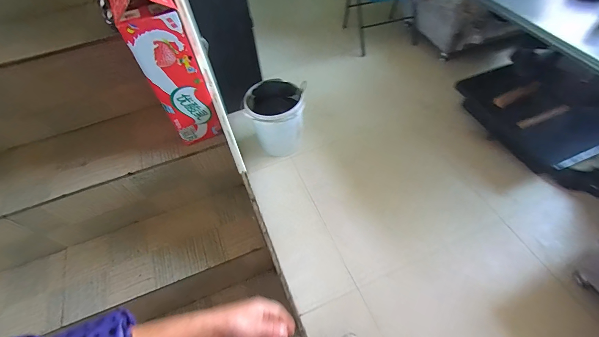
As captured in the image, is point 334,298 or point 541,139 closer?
point 334,298

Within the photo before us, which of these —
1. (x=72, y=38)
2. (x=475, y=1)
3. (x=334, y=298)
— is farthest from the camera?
(x=475, y=1)

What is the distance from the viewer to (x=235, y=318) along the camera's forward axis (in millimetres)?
397

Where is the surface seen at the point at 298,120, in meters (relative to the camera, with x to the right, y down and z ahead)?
(-0.003, -0.266, 1.576)

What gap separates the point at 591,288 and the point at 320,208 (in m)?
1.16

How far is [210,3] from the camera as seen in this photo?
1.35 metres

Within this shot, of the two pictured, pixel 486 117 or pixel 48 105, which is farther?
pixel 486 117

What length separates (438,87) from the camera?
2037 millimetres

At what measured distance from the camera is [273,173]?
1609 millimetres

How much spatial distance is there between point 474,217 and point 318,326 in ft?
3.06

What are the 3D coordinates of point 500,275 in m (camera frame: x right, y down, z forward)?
(0.850, 0.452, 1.212)

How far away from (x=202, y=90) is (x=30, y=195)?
1.788 feet

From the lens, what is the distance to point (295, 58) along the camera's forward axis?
75.79 inches

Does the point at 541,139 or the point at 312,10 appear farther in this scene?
the point at 312,10

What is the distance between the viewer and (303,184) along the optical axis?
5.186 feet

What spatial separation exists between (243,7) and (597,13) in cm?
156.6

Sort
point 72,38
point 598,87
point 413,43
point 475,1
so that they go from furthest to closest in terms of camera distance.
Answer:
point 413,43, point 475,1, point 598,87, point 72,38

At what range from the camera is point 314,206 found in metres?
1.51

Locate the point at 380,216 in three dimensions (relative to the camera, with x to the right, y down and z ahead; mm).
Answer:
(434, 257, 1535)

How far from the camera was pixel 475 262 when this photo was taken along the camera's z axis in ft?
4.20

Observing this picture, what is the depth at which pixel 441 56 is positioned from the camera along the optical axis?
7.180ft

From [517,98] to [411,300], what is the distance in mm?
1256

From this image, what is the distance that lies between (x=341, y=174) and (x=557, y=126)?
113.3 centimetres
